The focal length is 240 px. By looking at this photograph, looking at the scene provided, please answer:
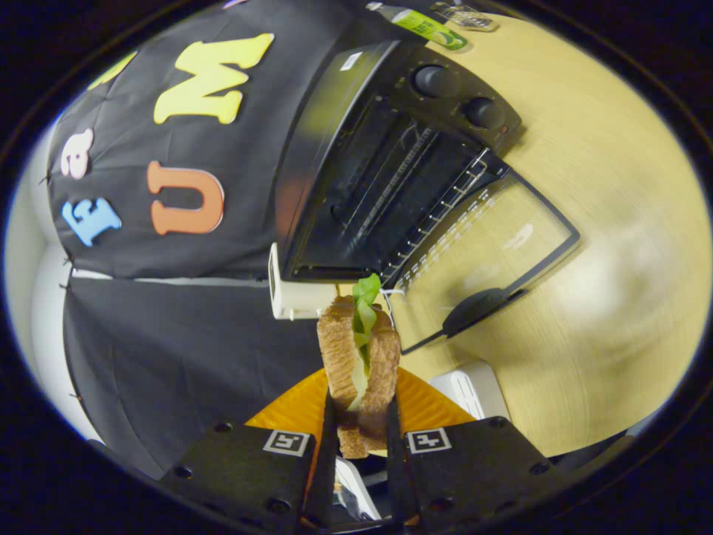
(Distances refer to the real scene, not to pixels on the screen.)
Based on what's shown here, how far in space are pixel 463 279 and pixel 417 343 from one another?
128 mm

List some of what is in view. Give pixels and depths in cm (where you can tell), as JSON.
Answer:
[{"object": "black toaster oven", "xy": [392, 157]}, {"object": "dark handle", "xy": [478, 310], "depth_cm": 24.7}, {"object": "green-labelled bottle", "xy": [426, 26]}, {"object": "orange plate", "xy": [295, 409], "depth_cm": 8.7}, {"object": "wire rack", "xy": [445, 203]}, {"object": "wooden table", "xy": [615, 222]}]

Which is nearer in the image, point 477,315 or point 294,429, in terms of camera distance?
point 294,429

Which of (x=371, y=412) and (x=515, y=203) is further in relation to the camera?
(x=515, y=203)

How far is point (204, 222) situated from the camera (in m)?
0.726

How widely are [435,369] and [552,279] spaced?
0.205 metres

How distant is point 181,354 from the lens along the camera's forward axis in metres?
0.673

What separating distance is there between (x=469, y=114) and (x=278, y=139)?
1.942ft

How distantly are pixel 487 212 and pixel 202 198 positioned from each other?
31.88 inches

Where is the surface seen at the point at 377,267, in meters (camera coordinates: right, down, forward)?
(0.032, 0.001, 0.367)

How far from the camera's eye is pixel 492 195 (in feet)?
0.823

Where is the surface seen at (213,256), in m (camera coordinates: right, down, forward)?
(-0.589, -0.053, 0.859)

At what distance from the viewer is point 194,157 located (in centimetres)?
53.1

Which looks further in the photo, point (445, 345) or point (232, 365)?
point (232, 365)

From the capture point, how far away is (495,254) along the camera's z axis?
241 mm

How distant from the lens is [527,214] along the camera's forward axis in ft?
0.678

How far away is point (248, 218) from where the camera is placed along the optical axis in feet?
2.512

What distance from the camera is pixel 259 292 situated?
1008mm
